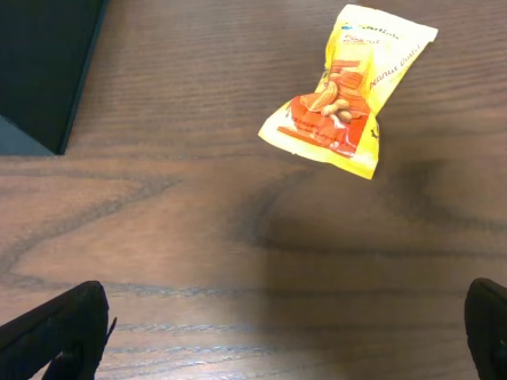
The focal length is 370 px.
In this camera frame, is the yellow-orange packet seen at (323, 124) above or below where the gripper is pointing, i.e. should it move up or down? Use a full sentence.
From the wrist cam's viewpoint, getting the tool on the yellow-orange packet means going up.
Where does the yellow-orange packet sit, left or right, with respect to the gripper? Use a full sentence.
Aligning the TCP with the yellow-orange packet requires a shift to the right.
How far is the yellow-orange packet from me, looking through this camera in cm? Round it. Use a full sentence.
The yellow-orange packet is at a depth of 20 centimeters.
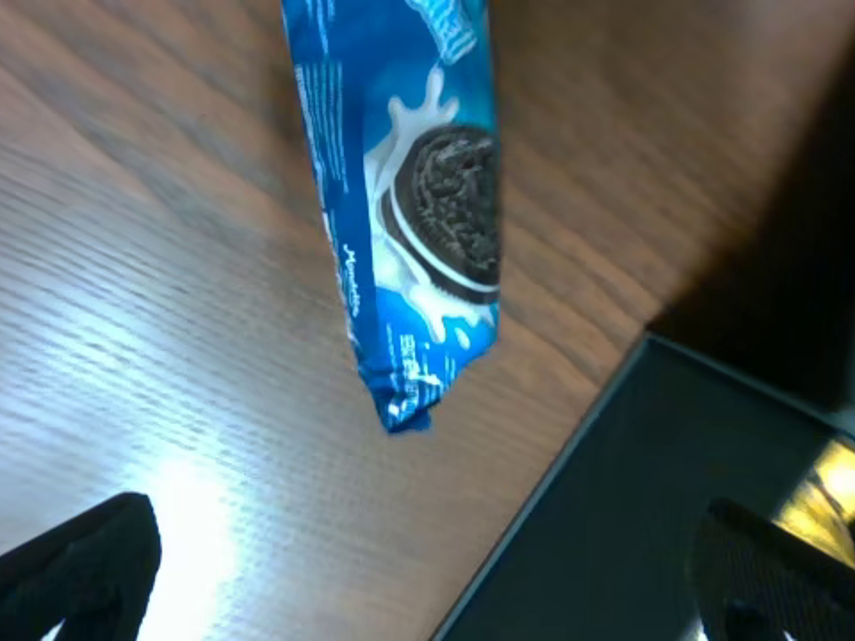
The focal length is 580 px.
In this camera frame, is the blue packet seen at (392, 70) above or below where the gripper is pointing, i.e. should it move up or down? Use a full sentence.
From the wrist cam's viewpoint, getting the tool on the blue packet means going up.
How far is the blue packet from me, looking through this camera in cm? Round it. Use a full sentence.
The blue packet is at a depth of 13 centimeters.
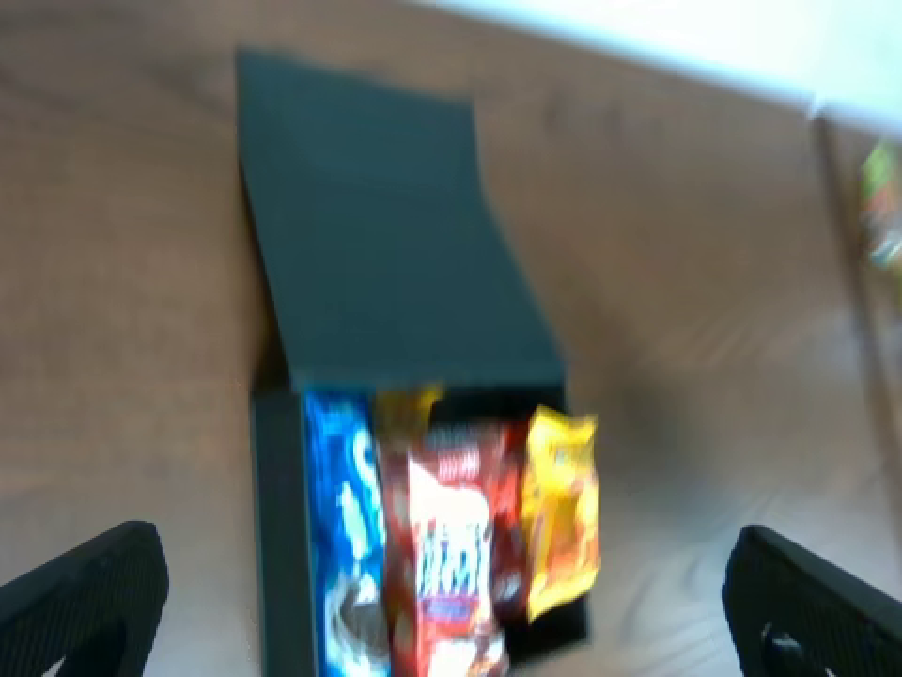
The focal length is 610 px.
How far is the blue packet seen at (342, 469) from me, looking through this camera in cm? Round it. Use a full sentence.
The blue packet seen at (342, 469) is at a depth of 33 centimeters.
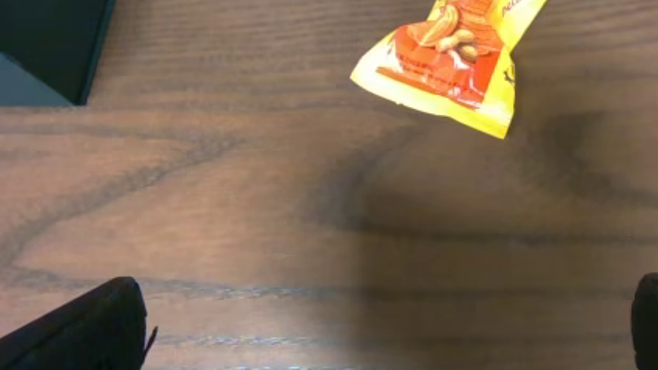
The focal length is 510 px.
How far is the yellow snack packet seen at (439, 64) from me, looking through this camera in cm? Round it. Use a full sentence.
The yellow snack packet is at a depth of 20 centimeters.
